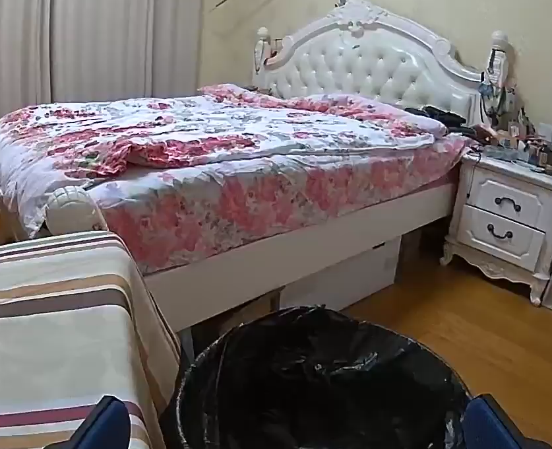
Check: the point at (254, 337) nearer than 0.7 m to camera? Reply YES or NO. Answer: YES
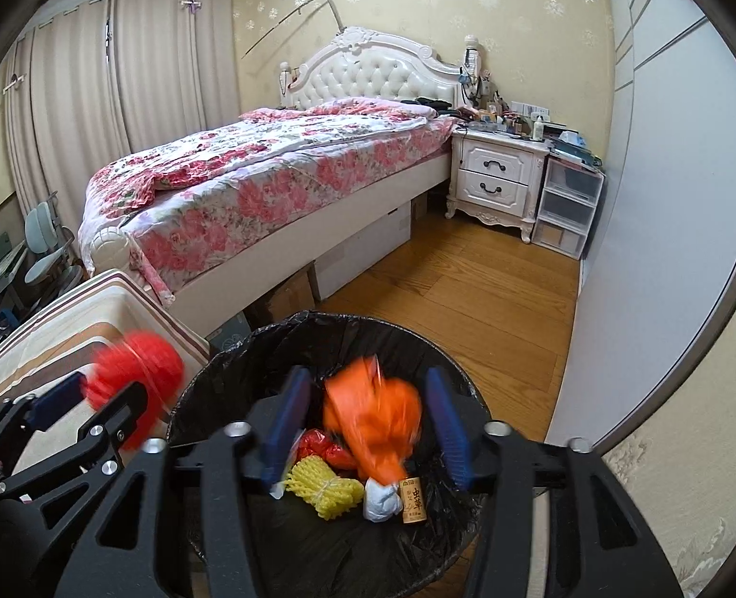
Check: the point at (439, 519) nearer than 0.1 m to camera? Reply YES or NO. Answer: NO
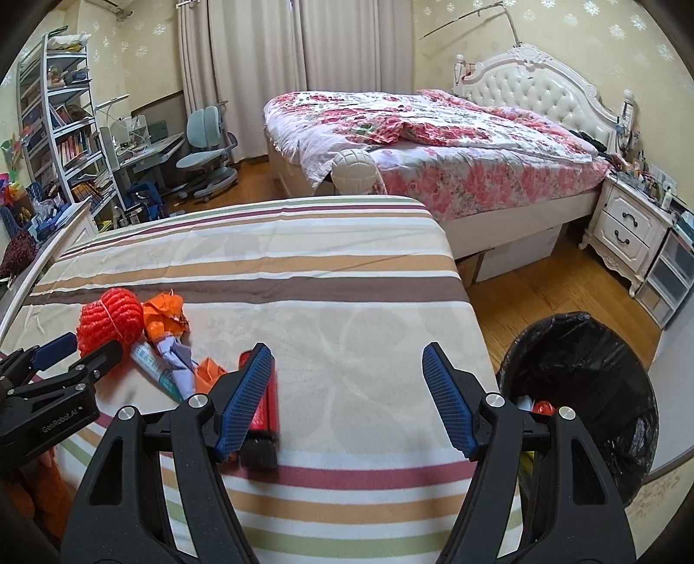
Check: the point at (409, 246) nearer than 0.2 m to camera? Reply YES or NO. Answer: NO
